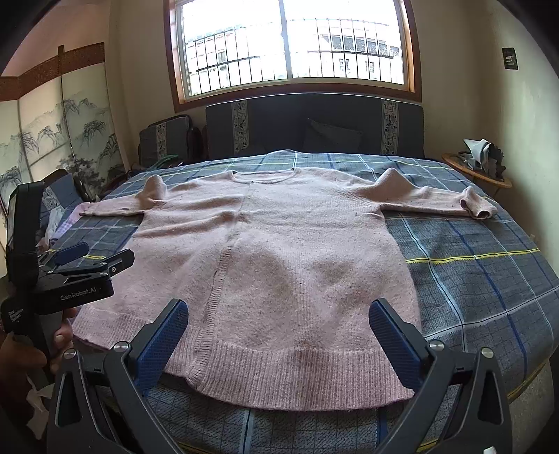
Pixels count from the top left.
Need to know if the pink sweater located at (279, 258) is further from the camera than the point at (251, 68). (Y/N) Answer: N.
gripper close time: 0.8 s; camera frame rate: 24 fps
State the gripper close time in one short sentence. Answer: The gripper close time is 0.8 s.
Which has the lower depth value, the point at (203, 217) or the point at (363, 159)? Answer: The point at (203, 217).
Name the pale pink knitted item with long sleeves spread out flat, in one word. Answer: sweater
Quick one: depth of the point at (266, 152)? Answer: 1407 millimetres.
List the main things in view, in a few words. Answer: sweater, plaid bedding, bed, window, gripper, side table
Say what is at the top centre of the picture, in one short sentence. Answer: It is a window with a wooden frame.
